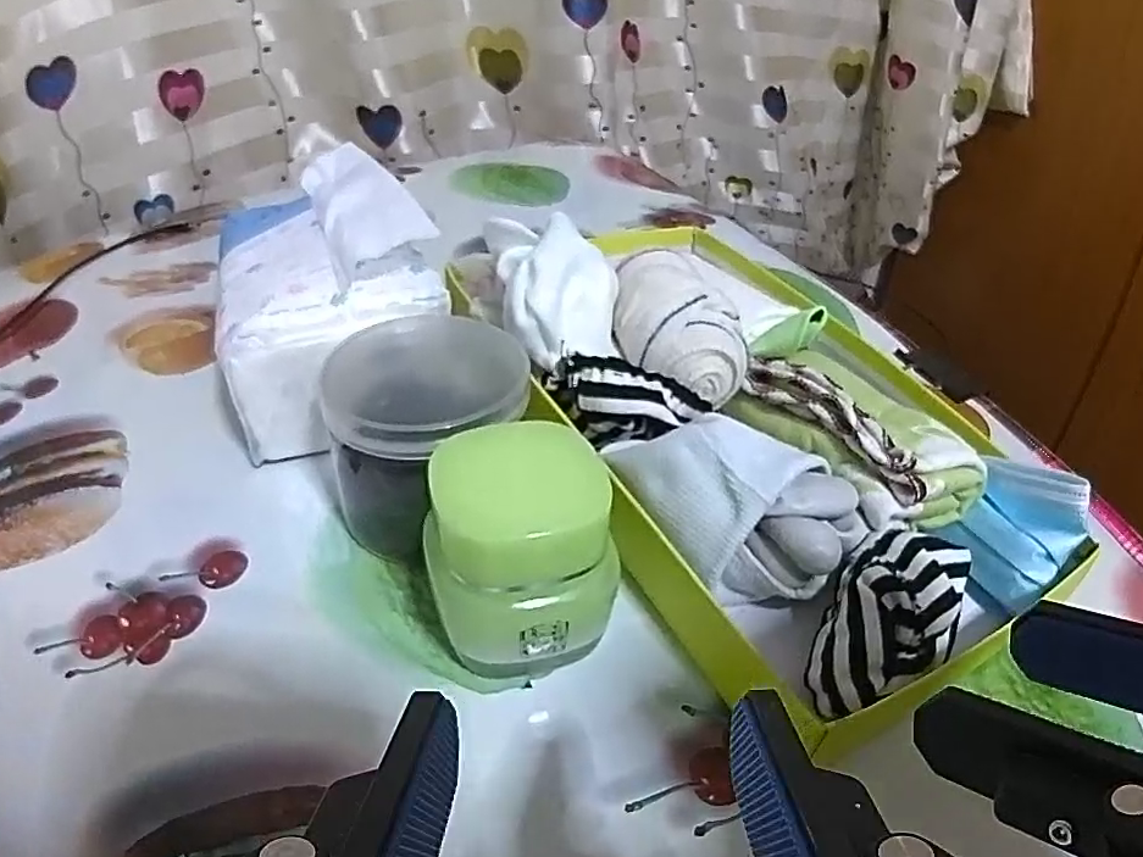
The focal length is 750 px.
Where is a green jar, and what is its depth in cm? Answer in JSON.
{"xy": [520, 554], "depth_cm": 18.6}
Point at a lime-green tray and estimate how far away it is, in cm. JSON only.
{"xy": [697, 621], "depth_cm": 21.9}
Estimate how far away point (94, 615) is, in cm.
22.2
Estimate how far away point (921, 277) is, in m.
1.05
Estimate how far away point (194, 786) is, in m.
0.18
